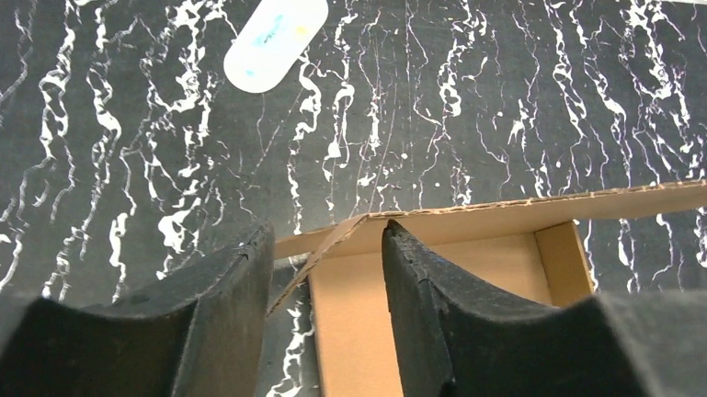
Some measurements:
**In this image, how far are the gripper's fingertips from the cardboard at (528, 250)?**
363 millimetres

